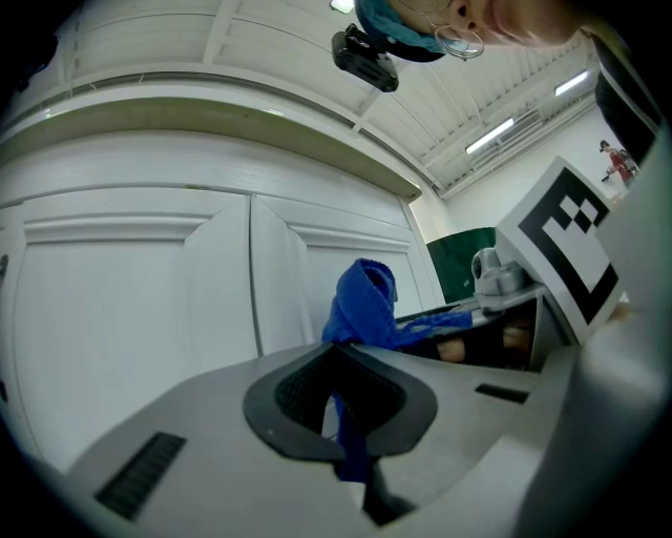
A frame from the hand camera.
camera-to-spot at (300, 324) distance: 0.121 m
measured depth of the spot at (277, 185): 0.158 m
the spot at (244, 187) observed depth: 0.134 m
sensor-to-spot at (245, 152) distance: 0.147 m
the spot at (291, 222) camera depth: 0.147 m
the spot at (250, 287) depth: 0.109 m
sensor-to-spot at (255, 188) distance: 0.141 m
